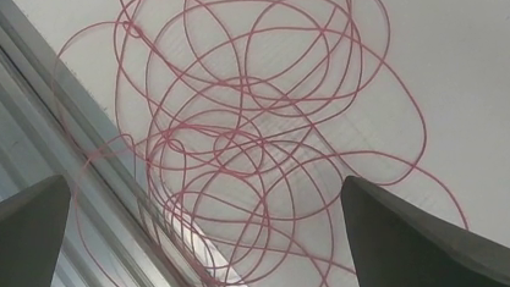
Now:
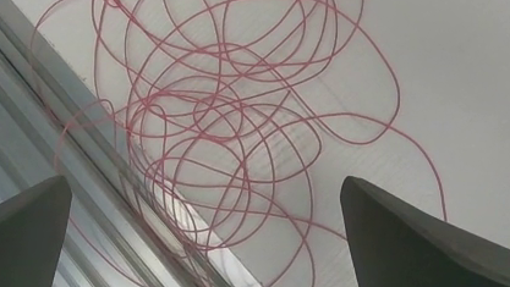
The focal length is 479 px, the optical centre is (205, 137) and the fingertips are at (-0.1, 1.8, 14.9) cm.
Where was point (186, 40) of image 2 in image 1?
[207, 73]
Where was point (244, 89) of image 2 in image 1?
[266, 124]
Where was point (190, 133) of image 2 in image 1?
[209, 167]
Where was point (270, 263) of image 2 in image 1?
out of view
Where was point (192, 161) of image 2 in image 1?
[211, 196]
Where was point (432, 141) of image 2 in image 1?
[459, 182]
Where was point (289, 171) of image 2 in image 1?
[309, 209]
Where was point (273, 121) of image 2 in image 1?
[294, 158]
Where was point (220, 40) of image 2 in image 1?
[242, 73]
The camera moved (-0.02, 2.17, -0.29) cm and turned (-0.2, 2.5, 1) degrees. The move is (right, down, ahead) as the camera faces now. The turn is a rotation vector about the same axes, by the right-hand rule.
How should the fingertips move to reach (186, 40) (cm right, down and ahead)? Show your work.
Match in image 1: (207, 73)
Lens distortion: small
Corrected for the turn = (207, 73) rotated by (0.2, -2.5, -1) degrees = (185, 71)
Parallax in y = 71 - 40 = 31 px
Pixels from centre = 71 - 137 = -66 px
Depth = (focal length × move down - pixels from centre × move ahead) / parallax = (479 × 2.17 - (-66) × (-0.29)) / 31 = (1039.43 - 19.14) / 31 = 1020.29 / 31 = 32.9 cm
Right of the camera = (x - centre x) × depth / focal length = (186 - 205) × 32.9 / 479 = -1.3 cm
Down from the camera = (y - centre y) × depth / focal length = (40 - 137) × 32.9 / 479 = -6.7 cm
From the fingertips = (right, down, depth) - fingertips = (-1.3, -6.7, 32.9) - (-0.1, 1.8, 14.9) = (-1.2, -8.5, 18.0) cm
Between the fingers? no
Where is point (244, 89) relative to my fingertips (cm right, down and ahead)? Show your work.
Match in image 1: (266, 124)
Lens distortion: small
Corrected for the turn = (266, 124) rotated by (0.2, -2.5, -1) degrees = (245, 122)
Parallax in y = 122 - 89 = 33 px
Pixels from centre = 122 - 137 = -15 px
Depth = (focal length × move down - pixels from centre × move ahead) / parallax = (479 × 2.17 - (-15) × (-0.29)) / 33 = (1039.43 - 4.35) / 33 = 1035.08 / 33 = 31.4 cm
Right of the camera = (x - centre x) × depth / focal length = (244 - 205) × 31.4 / 479 = 2.6 cm
Down from the camera = (y - centre y) × depth / focal length = (89 - 137) × 31.4 / 479 = -3.1 cm
From the fingertips = (right, down, depth) - fingertips = (2.6, -3.1, 31.4) - (-0.1, 1.8, 14.9) = (2.7, -4.9, 16.5) cm
Between the fingers? no
